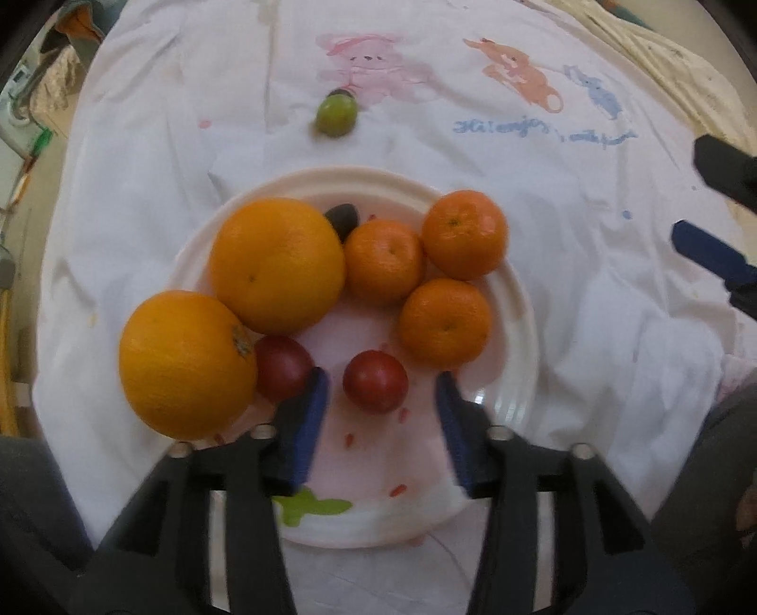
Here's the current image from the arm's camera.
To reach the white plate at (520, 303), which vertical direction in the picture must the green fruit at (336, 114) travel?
down
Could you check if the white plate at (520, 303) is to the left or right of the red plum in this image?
right
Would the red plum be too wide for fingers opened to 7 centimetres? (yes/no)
no
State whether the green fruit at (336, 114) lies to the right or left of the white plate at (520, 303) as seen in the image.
left
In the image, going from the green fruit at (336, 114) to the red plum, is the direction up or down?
down
